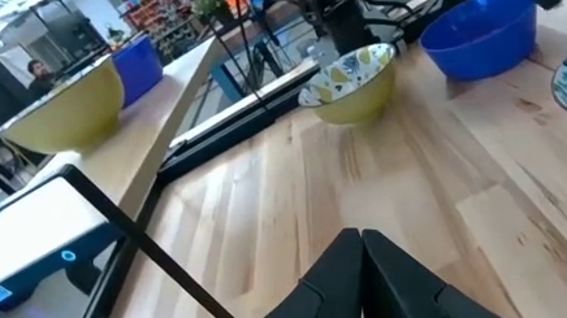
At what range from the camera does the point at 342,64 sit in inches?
20.73

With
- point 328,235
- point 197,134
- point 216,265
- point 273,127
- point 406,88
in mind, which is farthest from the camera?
point 197,134

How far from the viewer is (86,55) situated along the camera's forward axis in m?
4.31

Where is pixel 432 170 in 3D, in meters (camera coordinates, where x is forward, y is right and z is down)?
(0.347, 0.126, 0.010)

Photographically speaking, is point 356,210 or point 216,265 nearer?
point 356,210

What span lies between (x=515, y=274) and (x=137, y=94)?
42.2 centimetres

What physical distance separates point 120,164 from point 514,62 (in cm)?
36.4

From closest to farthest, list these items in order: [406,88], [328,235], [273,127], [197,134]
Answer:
[328,235] < [406,88] < [273,127] < [197,134]

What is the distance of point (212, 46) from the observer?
531 millimetres

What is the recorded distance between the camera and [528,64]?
388 mm

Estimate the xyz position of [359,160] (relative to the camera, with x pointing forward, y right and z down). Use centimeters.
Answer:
(42.5, 7.8, 0.1)

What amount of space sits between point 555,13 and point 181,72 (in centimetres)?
41.2

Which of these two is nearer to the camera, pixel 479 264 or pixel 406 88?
pixel 479 264

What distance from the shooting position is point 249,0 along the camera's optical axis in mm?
1581

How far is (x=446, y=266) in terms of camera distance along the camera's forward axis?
10.28 inches

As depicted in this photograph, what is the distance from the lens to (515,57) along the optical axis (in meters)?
0.39

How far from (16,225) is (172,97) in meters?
0.16

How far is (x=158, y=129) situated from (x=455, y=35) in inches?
13.78

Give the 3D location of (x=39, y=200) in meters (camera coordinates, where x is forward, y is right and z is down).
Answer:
(0.343, -0.187, 0.033)

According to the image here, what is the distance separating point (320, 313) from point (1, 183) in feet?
13.96

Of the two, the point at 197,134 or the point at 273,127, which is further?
the point at 197,134

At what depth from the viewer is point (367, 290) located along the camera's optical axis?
8.6cm

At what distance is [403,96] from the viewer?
48.1 cm
